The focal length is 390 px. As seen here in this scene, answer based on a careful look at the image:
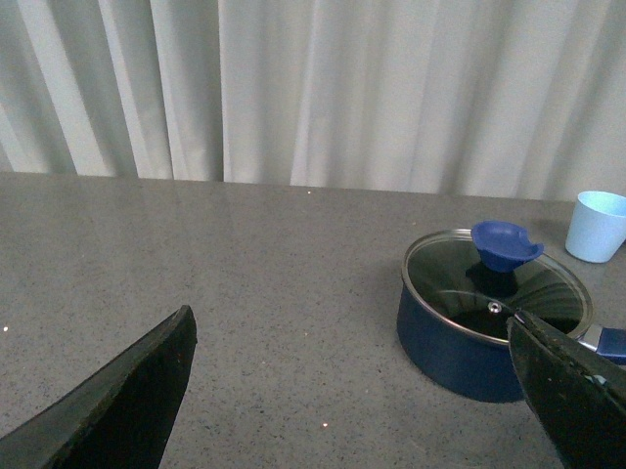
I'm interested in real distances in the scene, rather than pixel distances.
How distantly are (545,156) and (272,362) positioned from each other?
62.4 cm

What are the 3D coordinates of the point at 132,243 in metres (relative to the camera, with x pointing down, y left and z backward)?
(0.005, 0.265, -0.574)

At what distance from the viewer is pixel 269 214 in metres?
0.66

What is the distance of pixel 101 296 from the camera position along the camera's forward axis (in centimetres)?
47.1

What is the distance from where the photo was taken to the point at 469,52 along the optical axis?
601mm

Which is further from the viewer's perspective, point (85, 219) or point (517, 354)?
point (85, 219)

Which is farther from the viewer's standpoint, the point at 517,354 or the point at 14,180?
the point at 14,180

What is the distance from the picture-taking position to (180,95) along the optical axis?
25.51 inches

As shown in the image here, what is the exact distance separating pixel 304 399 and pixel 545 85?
1.941ft

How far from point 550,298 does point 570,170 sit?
468mm

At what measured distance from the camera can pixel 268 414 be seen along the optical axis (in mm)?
338

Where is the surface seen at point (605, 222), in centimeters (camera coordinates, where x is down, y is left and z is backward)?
(-2.4, -38.8, -51.0)

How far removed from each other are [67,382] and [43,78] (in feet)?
1.94

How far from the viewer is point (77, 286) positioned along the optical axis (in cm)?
48.7

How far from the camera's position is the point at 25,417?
334mm

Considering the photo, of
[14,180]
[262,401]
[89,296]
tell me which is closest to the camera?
[262,401]

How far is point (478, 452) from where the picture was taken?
31.4 cm

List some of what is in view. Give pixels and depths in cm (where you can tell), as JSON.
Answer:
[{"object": "glass lid", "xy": [460, 283]}, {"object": "pot", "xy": [440, 342], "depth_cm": 33.8}, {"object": "blue knob", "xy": [504, 245], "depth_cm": 35.4}, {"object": "pale blue cup", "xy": [599, 228], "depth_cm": 51.9}]
